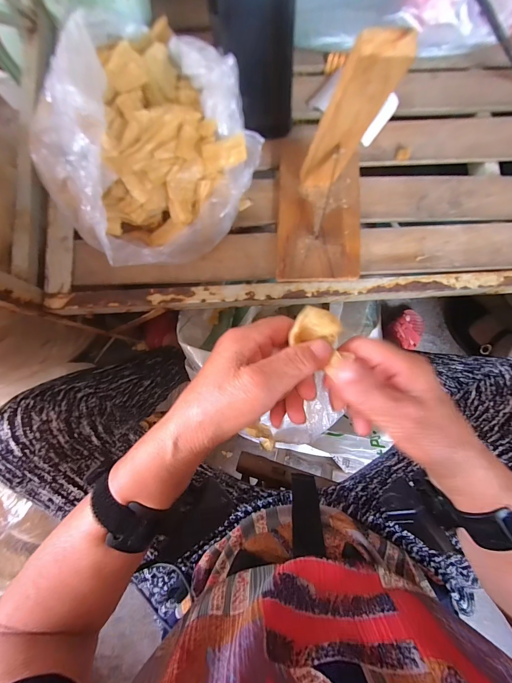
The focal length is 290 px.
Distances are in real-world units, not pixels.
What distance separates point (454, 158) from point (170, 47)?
38.0cm

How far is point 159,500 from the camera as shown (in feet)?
0.67

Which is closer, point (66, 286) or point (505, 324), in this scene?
point (66, 286)

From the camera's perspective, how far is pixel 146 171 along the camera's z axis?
30.2cm

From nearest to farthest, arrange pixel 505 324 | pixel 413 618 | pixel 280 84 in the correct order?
pixel 413 618
pixel 280 84
pixel 505 324

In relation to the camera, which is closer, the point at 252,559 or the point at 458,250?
the point at 252,559

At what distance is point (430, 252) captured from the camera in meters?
0.38

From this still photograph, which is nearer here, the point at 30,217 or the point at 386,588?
the point at 386,588

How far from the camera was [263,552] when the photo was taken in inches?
11.93

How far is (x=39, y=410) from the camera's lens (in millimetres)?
312

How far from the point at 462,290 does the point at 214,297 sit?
1.035ft

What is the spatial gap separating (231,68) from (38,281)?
31.4 centimetres

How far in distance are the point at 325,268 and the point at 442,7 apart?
0.33 m

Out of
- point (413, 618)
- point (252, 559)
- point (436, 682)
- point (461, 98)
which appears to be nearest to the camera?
point (436, 682)

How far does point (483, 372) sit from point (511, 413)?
80 mm

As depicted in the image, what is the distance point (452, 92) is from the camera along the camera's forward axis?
40.7cm

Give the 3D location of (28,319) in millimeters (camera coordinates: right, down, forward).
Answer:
(-313, -30, 403)

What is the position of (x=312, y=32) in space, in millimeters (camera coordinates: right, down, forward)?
(69, -377, 358)

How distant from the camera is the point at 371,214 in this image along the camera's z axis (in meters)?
0.38

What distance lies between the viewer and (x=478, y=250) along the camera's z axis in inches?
14.80

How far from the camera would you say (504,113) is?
40.6 cm

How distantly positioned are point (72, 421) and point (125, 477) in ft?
0.56

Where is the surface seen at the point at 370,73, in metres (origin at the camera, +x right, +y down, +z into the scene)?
(0.081, -0.191, 0.209)
